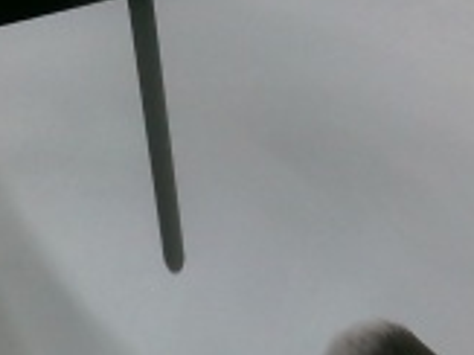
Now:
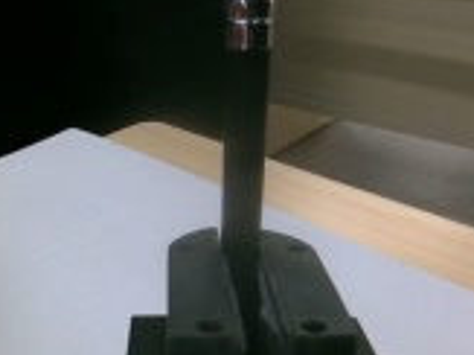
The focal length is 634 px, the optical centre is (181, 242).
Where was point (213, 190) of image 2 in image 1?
out of view
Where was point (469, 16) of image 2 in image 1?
out of view
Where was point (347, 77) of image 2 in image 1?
out of view
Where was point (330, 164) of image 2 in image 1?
out of view
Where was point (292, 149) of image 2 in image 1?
out of view
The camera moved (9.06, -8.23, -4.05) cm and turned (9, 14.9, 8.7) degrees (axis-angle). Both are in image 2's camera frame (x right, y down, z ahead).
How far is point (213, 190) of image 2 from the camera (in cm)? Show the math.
Same point in image 1: out of view, so can't triangulate
Depth by eye ≈ 52.7 cm
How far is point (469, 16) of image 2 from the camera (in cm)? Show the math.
Same point in image 1: out of view, so can't triangulate
Depth by eye ≈ 135.6 cm
